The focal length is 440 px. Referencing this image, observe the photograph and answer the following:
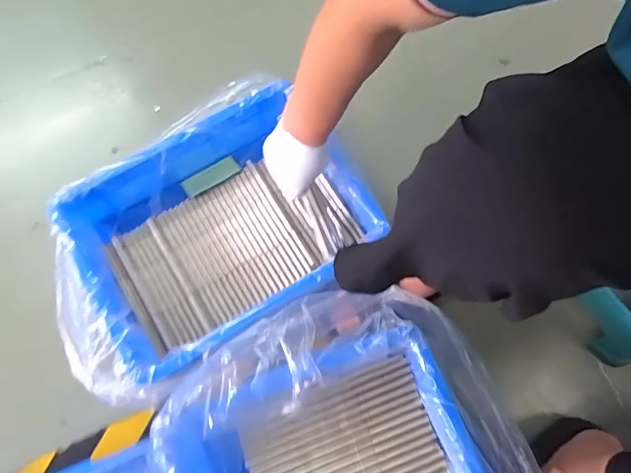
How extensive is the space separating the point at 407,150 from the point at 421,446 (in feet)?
1.650

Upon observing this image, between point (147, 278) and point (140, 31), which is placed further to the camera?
point (140, 31)

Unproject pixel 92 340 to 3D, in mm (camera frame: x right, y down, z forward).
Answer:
(-310, 144, 606)

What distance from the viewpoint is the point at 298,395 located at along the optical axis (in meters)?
0.451

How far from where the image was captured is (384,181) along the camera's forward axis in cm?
83.8

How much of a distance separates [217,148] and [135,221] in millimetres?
191

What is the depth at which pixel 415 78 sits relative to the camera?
0.719 m

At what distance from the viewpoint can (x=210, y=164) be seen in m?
0.743

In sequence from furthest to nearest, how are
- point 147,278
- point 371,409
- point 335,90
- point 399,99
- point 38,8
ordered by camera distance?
1. point 38,8
2. point 399,99
3. point 147,278
4. point 371,409
5. point 335,90

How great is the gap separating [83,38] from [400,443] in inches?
53.62

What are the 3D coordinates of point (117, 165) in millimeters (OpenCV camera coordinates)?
(-289, -103, 635)

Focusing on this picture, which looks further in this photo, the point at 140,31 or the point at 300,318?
the point at 140,31

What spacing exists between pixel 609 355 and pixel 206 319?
0.631 metres

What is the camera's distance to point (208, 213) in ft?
2.287

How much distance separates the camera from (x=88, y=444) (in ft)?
2.152

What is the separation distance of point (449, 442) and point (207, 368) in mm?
278

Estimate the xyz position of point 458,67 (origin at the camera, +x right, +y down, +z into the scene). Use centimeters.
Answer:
(23.9, -28.3, 72.8)

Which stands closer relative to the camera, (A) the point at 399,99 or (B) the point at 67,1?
(A) the point at 399,99

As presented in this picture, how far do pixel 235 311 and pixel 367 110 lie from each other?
0.397 m

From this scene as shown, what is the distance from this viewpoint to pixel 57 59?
130.6 centimetres

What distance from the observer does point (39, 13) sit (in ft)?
3.913

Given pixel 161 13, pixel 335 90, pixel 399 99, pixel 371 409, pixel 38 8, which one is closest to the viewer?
pixel 335 90

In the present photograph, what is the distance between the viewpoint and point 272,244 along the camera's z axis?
68.6cm
